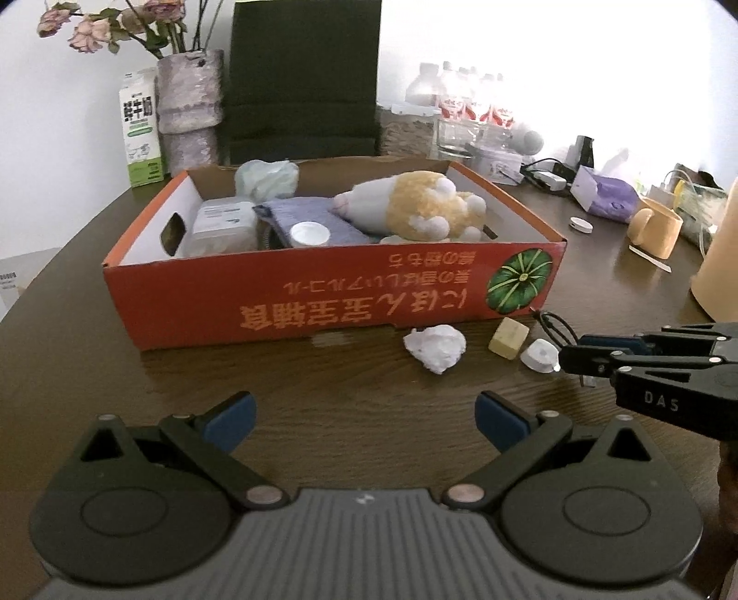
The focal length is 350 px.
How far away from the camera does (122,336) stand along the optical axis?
22.6 cm

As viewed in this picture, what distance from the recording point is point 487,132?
24.34 inches

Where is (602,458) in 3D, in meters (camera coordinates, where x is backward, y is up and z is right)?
(-0.060, -0.035, 0.055)

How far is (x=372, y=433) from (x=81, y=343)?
24.7 centimetres

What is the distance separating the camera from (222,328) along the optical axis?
214 mm

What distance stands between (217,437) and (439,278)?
0.169 meters

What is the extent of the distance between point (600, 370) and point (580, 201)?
0.549 m

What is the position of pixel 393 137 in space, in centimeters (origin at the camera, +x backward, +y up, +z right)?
(-56.2, 30.6, 4.9)

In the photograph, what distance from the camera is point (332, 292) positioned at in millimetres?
213

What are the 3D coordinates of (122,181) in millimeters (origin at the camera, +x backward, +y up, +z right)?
(-607, 293, -561)

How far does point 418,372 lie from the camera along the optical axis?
21.9 centimetres

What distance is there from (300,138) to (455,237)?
1.275ft

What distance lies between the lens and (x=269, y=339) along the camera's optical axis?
0.232m

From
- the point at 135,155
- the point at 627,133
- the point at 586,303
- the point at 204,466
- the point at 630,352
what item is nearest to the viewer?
the point at 204,466

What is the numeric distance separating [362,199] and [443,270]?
0.377ft

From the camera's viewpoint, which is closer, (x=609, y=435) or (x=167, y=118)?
(x=609, y=435)

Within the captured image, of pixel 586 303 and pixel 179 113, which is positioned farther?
pixel 179 113

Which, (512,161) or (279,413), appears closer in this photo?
(279,413)

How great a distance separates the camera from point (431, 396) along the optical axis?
0.672 feet

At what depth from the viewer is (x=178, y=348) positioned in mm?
221

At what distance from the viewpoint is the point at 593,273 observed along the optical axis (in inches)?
13.70

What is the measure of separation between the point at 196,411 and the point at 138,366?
0.067 meters

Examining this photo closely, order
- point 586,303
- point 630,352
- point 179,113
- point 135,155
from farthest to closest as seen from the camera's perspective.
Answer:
point 135,155
point 179,113
point 586,303
point 630,352
